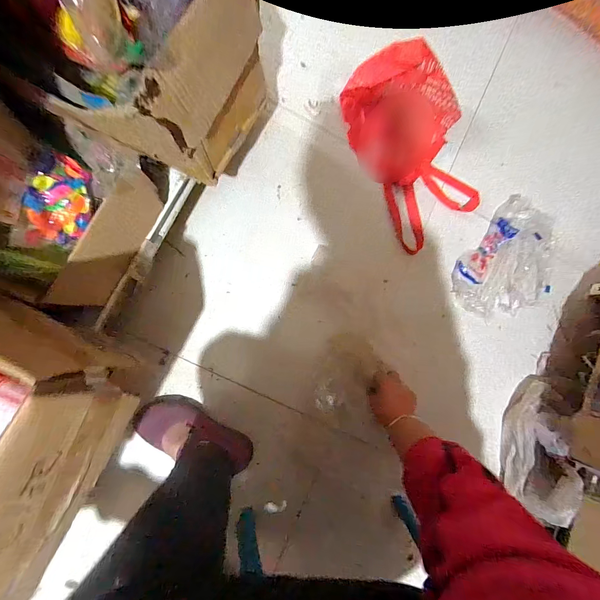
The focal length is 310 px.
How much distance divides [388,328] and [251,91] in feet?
1.764

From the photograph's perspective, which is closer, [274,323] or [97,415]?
[97,415]

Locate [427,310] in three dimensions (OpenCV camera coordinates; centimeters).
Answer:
(30.0, 2.4, 73.6)

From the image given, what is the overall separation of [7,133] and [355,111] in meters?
0.621

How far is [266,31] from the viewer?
2.271 feet

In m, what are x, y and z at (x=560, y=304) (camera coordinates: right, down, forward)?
(0.639, 0.011, 0.768)

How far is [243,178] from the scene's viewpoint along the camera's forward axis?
69.0cm

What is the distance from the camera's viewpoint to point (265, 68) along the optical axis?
0.691 metres

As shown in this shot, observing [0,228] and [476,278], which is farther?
[476,278]

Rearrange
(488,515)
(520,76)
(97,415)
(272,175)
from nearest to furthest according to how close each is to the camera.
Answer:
(488,515) < (97,415) < (272,175) < (520,76)

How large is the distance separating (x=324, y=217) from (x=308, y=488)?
58.1 cm

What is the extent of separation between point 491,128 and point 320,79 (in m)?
0.712

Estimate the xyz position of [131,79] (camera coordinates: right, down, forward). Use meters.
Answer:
(-0.177, -0.232, 0.330)

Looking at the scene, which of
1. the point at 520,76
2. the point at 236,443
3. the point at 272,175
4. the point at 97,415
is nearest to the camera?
the point at 97,415

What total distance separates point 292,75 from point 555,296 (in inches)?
31.82

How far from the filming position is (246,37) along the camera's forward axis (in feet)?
1.374

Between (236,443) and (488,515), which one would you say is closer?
(488,515)

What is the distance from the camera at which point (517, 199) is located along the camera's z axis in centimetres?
74.6

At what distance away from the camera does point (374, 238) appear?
0.705 meters

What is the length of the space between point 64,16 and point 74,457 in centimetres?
42.2

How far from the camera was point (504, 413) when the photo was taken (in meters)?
0.720

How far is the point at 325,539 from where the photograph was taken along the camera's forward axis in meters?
0.631

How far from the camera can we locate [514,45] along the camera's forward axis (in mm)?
970
